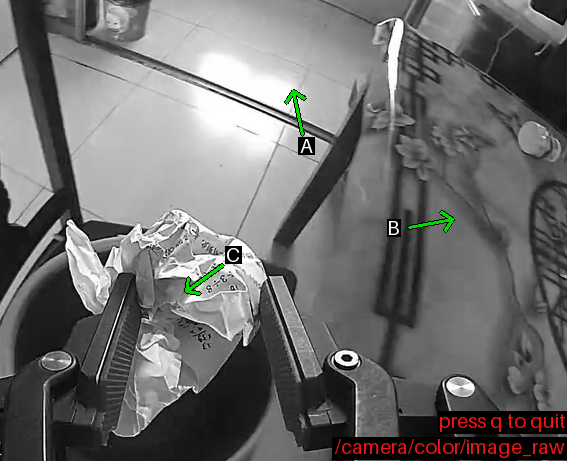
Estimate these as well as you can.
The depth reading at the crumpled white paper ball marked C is 0.108 m.
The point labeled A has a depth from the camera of 1.694 m.
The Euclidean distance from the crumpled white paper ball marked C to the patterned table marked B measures 0.370 m.
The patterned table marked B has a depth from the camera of 0.410 m.
